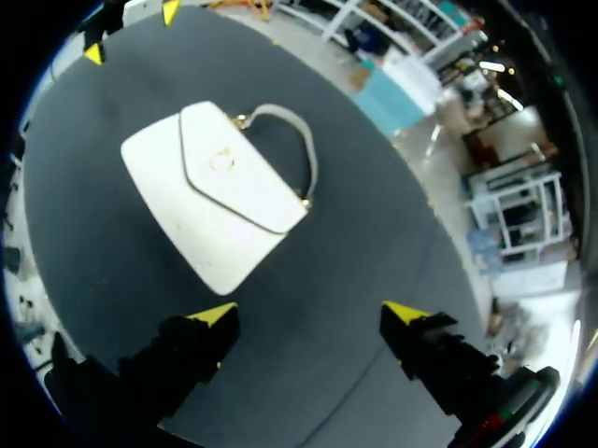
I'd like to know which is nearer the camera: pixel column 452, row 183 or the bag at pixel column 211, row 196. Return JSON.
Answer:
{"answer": "bag at pixel column 211, row 196"}
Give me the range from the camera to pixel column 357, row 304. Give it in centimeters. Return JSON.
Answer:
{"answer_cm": 28}
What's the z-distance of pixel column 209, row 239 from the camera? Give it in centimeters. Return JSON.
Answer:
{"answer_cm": 16}
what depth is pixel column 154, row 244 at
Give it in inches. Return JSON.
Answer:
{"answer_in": 7}
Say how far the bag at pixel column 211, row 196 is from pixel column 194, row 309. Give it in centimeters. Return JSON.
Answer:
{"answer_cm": 13}
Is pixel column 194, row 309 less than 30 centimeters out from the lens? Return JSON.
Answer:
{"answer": true}
